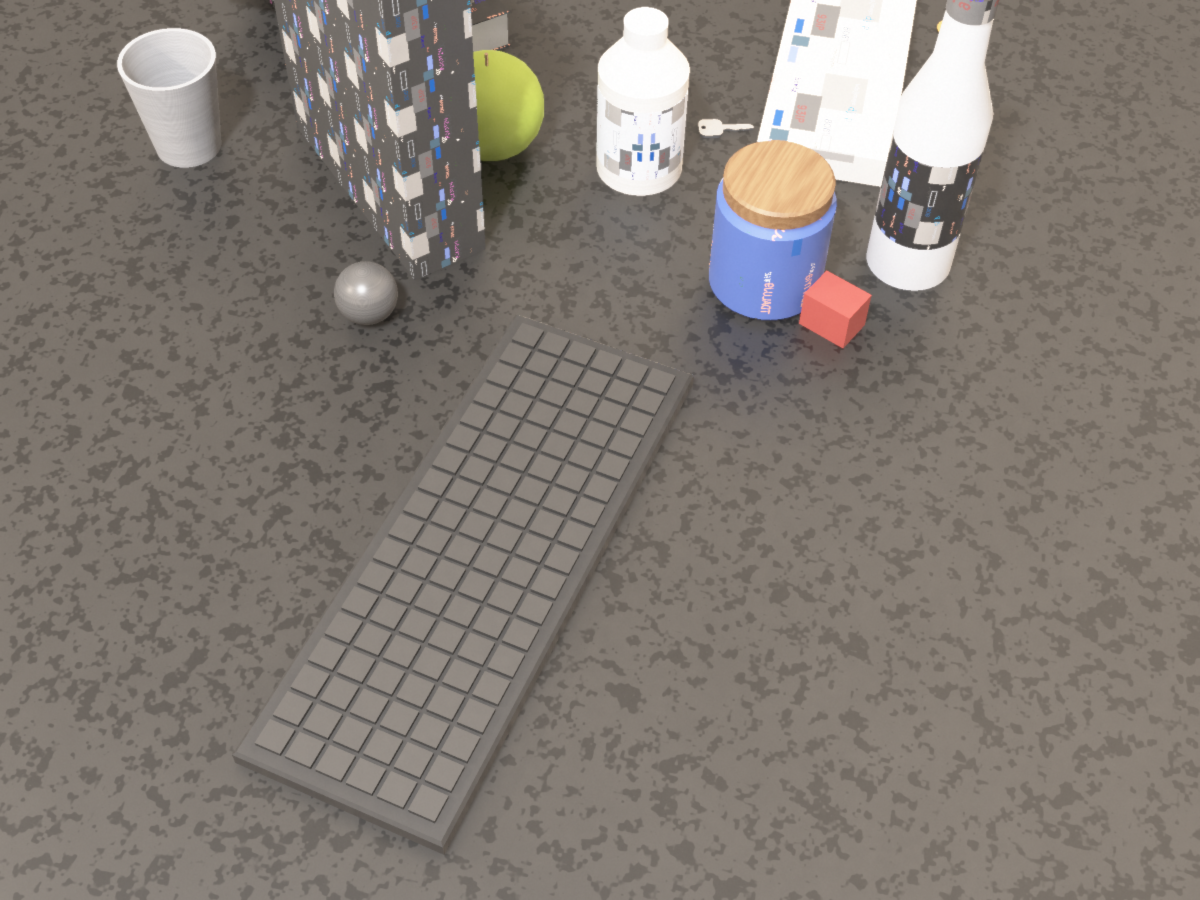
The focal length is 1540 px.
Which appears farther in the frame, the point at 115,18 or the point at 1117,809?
the point at 115,18

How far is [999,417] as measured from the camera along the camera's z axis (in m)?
1.01

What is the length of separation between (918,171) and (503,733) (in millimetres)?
449

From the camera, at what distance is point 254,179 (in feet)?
3.73

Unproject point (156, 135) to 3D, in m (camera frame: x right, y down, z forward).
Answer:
(-0.322, -0.228, 1.119)

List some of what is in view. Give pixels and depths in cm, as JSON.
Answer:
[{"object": "jar", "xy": [771, 228], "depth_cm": 99.0}, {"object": "ball", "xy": [365, 293], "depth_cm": 102.1}]

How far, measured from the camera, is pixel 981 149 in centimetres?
99.2

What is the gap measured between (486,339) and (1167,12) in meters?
0.66

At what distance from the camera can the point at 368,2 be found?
0.91 m

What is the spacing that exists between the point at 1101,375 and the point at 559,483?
1.240ft

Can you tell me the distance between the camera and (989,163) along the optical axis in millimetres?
1160

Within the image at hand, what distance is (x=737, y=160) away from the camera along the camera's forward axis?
1.01m

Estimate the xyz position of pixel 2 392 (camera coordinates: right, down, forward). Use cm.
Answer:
(-39.3, -3.8, 101.3)

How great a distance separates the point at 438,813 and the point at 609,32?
0.69 metres

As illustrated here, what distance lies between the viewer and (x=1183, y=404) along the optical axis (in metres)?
1.02

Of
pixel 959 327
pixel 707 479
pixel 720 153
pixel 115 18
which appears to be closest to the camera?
pixel 707 479

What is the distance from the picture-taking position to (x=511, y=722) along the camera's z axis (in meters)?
0.86
